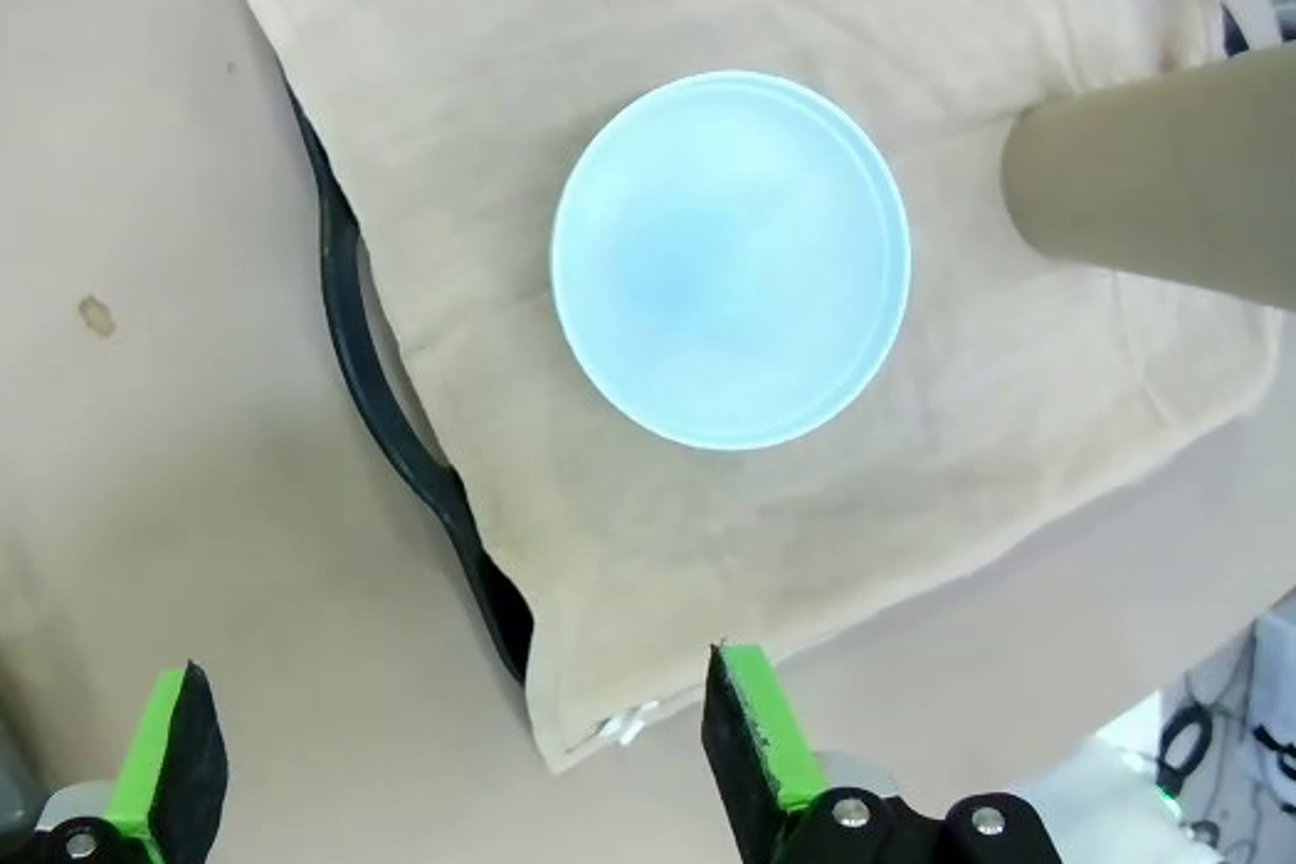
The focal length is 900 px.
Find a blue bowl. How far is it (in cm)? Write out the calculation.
Position in the image: (731, 238)
Endpoints: (730, 72), (730, 448)
Span in pixels = 448 − 72 = 376 px
Real span ≈ 11.2 cm
Depth = focal length × real span ÷ span in pixels = 900 × 11.2 ÷ 376 = 26.8 cm
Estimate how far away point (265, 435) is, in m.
0.310
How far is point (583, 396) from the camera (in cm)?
30.9
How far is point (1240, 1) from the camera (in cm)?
32.2
